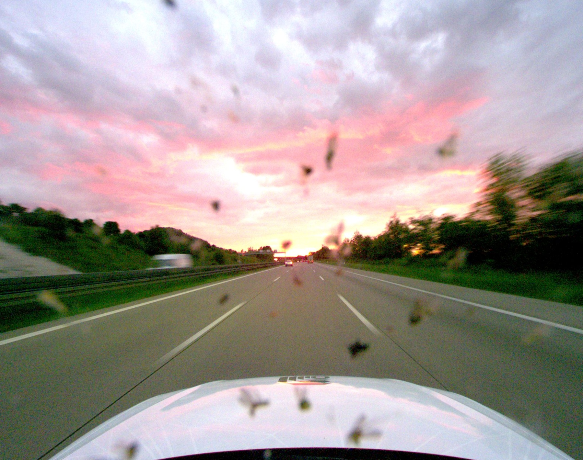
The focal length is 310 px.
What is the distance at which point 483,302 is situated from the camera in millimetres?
10185

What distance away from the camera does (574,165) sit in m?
19.7

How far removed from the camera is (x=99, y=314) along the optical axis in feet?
30.8

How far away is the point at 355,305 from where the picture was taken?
10290mm

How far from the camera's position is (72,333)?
6.90m

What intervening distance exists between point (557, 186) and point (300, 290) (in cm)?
1803

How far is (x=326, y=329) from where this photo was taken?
262 inches

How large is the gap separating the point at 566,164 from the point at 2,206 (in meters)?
108

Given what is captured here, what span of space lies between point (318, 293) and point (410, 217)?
37648 millimetres

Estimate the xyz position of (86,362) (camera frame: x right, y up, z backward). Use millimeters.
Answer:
(-3171, -2036, -4790)

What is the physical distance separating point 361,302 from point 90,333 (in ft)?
26.1

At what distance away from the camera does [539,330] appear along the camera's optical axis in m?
6.06

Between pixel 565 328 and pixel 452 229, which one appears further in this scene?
pixel 452 229

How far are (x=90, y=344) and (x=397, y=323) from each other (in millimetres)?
6476

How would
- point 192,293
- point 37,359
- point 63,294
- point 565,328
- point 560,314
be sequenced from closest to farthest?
point 37,359 < point 565,328 < point 560,314 < point 63,294 < point 192,293

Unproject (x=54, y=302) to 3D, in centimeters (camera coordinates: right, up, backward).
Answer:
(-782, -241, -1042)

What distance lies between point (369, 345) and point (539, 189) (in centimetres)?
2300

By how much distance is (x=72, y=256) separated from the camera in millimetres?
54088

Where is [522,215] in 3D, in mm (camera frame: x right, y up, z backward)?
(19852, 1187, -26621)

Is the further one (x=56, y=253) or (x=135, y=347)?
(x=56, y=253)

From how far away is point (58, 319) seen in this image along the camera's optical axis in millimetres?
8713

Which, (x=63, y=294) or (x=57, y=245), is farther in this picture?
(x=57, y=245)

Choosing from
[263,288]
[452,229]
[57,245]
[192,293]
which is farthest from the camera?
[57,245]
